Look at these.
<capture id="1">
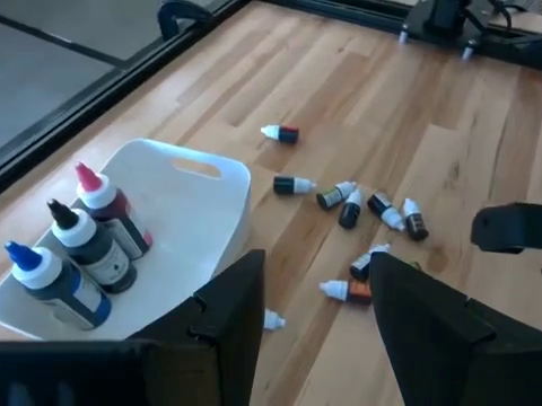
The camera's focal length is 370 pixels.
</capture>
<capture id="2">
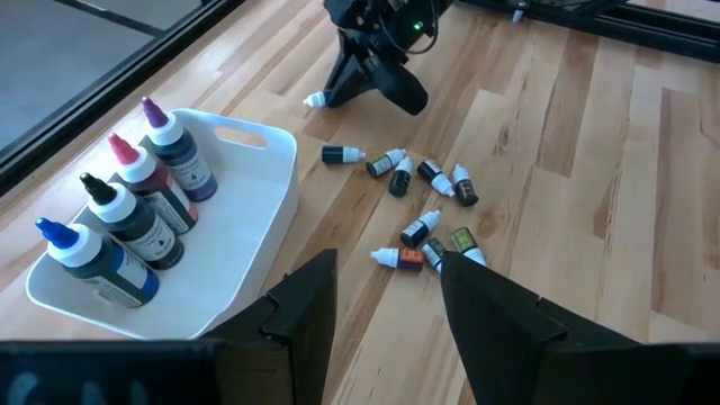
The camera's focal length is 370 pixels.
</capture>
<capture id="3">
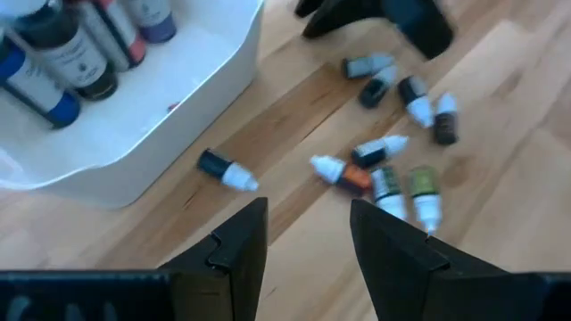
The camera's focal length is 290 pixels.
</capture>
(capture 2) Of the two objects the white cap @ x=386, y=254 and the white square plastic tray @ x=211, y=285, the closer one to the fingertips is the white cap.
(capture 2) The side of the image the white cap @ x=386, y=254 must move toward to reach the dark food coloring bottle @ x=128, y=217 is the left.
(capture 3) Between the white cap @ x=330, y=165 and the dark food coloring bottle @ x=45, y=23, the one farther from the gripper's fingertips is the dark food coloring bottle.
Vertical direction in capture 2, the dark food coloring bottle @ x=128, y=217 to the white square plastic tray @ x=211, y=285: down.
